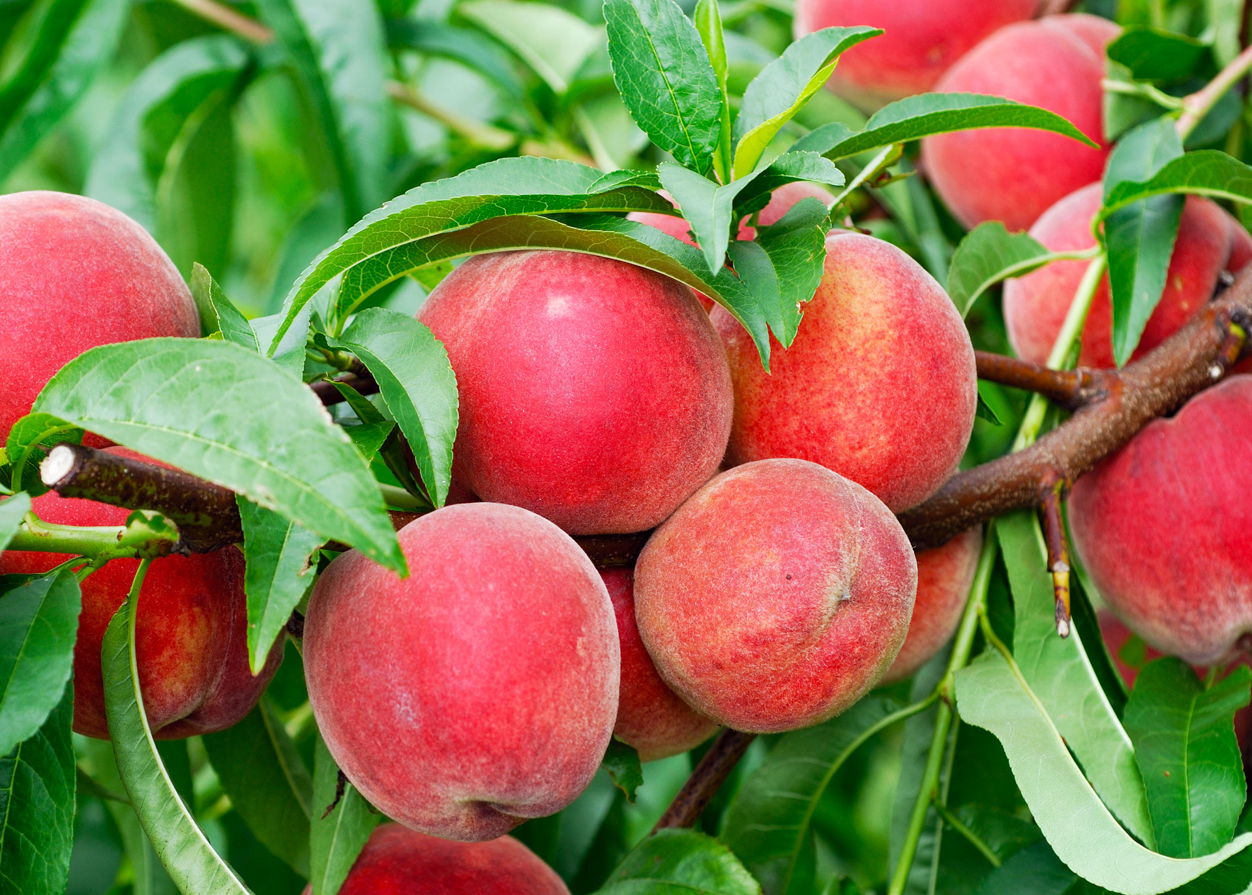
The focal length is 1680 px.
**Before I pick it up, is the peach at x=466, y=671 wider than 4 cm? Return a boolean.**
true

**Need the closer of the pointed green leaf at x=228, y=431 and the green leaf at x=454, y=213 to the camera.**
Going with the pointed green leaf.

